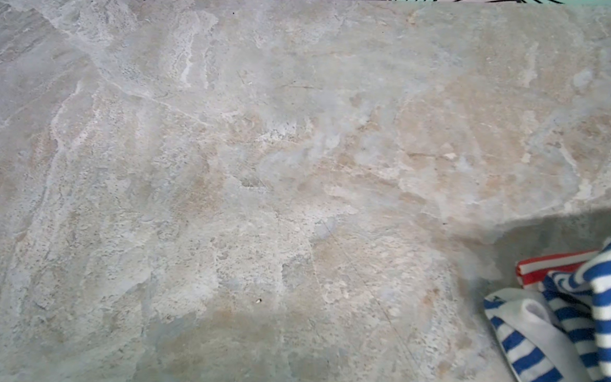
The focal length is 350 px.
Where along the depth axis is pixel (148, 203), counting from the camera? 207 millimetres
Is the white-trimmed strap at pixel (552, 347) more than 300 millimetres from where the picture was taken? no
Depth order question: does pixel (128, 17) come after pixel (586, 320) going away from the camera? yes
